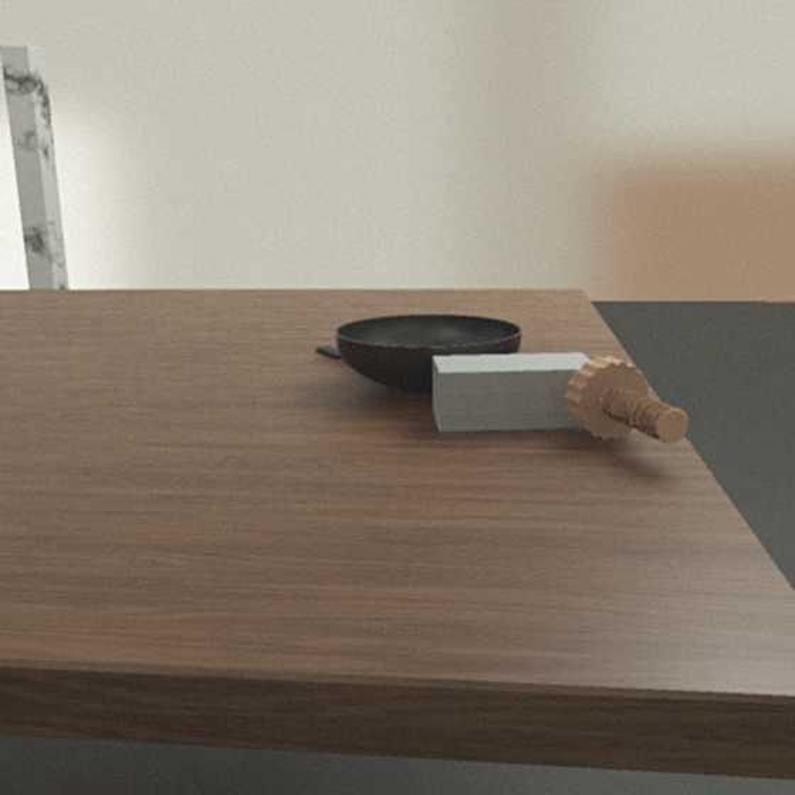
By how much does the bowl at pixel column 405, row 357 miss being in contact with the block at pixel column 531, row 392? 0.5 centimetres
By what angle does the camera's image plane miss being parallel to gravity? 15°
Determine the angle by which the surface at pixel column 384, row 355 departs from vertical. 7°
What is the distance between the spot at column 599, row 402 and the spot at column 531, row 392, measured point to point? 4.5 centimetres
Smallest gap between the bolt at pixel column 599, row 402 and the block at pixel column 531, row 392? 0.8 centimetres
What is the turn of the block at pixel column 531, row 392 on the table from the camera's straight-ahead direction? 87°
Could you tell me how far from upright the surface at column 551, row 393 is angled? 0°
